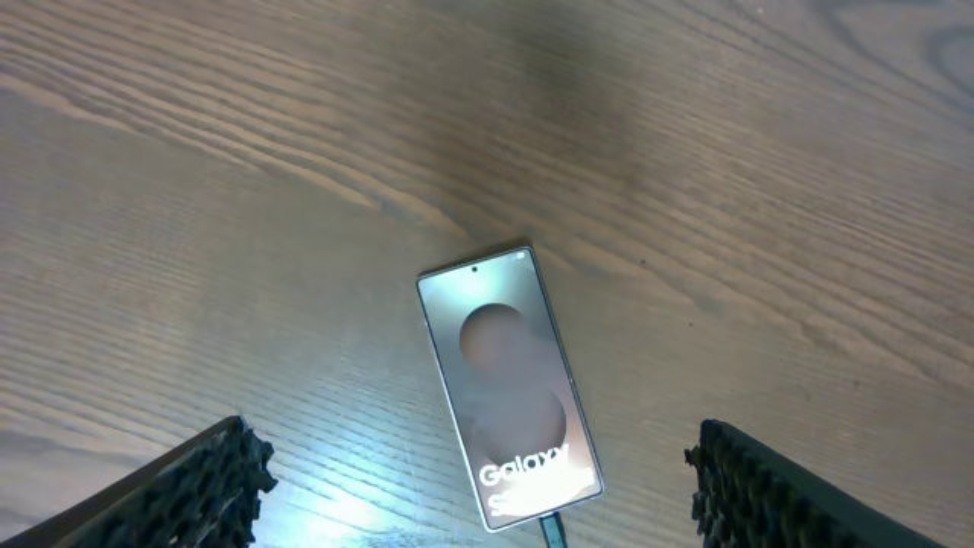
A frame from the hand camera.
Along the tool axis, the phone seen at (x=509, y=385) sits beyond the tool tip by 17.7 cm.
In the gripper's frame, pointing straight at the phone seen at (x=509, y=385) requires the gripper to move down.
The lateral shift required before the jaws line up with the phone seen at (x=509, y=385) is 1.2 cm to the right.
